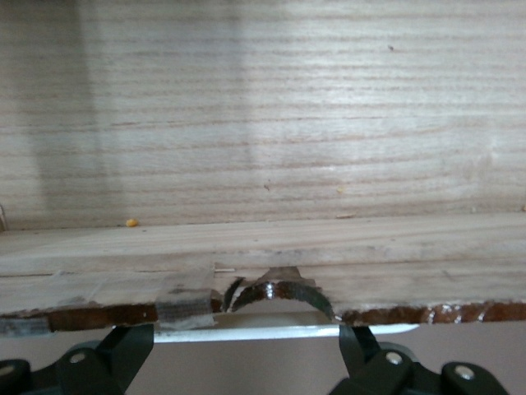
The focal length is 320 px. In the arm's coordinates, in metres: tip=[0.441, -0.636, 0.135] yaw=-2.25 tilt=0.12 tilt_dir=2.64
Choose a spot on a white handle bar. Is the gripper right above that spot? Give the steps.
White handle bar: at (246, 332)
Going straight down, the gripper lands at: (245, 321)
Offset right in the picture ≈ 0.001 m
Offset up in the picture ≈ 0.001 m
Picture right, in the arm's axes = (cos(yaw), sin(yaw)) = (cos(-2.25), sin(-2.25)) = (-0.628, -0.778)
Picture up, in the arm's axes = (-sin(yaw), cos(yaw)) = (0.778, -0.628)
Move = offset right · picture right + offset up · picture up = 0.001 · (-0.628, -0.778) + 0.001 · (0.778, -0.628) = (0.000, -0.001) m
Goal = tip + move = (0.441, -0.636) + (0.000, -0.001) = (0.441, -0.637) m
Distance to move = √(0.000² + (-0.001)²) = 0.001 m
Lined up (within 0.02 m)? 0.001 < 0.02, so yes
